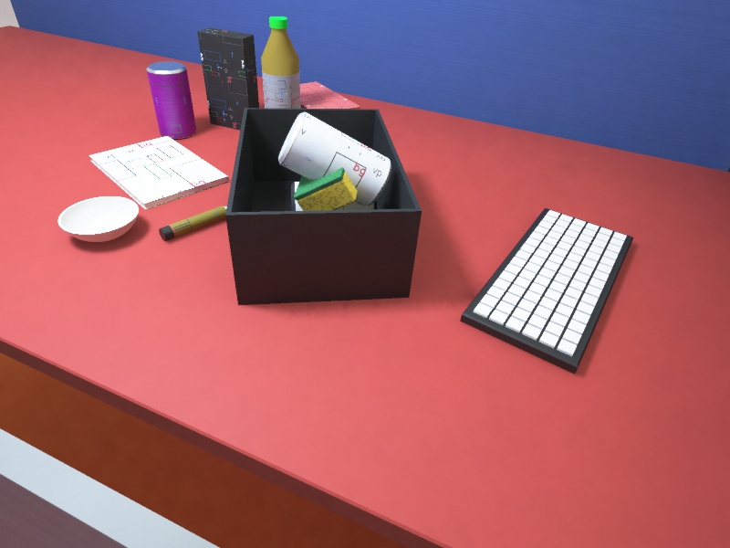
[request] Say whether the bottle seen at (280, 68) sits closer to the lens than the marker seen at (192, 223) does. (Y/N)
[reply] N
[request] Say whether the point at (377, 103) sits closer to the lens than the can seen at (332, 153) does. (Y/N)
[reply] N
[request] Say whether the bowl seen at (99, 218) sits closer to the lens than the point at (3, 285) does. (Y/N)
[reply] N
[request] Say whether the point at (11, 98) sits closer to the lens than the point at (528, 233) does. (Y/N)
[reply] N
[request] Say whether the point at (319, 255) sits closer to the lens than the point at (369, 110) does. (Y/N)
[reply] Y
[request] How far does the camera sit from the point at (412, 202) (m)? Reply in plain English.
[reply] Around 0.526 m.
